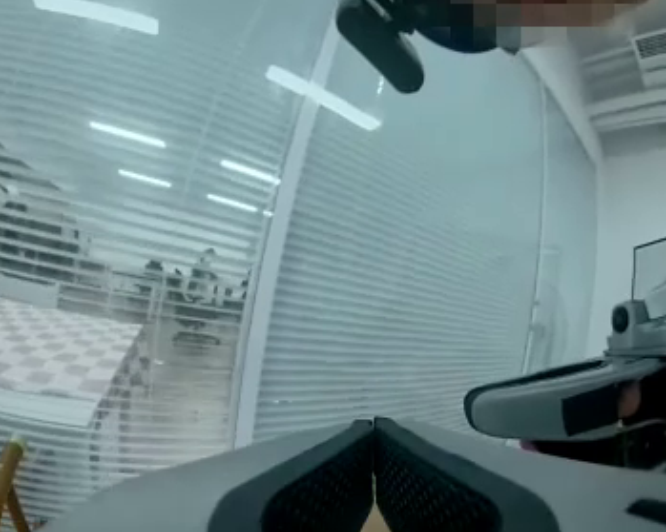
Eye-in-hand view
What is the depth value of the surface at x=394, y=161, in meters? About 0.664 m
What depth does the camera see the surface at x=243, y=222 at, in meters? About 0.513 m
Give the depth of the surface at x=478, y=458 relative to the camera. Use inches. About 2.6 in
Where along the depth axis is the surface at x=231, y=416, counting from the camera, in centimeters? About 50.0 cm
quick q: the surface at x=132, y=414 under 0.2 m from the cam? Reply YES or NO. NO
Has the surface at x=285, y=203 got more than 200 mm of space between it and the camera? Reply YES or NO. YES
